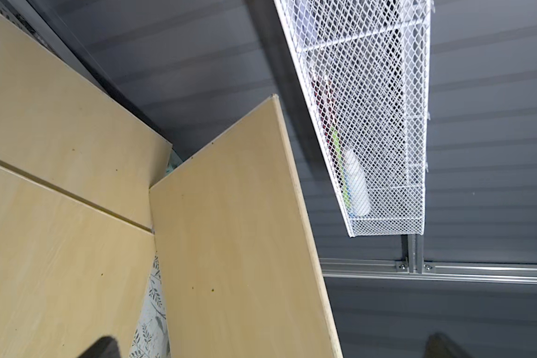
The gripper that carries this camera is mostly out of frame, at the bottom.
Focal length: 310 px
### For the next grasp on the pale plywood board at pixel (4,99), shift left or shift right? Reply in plain English.
Left, as far as I can tell.

### How far forward until the jaws are level with the pale plywood board at pixel (4,99)? Roughly is fine. Reply in plain English.
I'd say 27 cm.

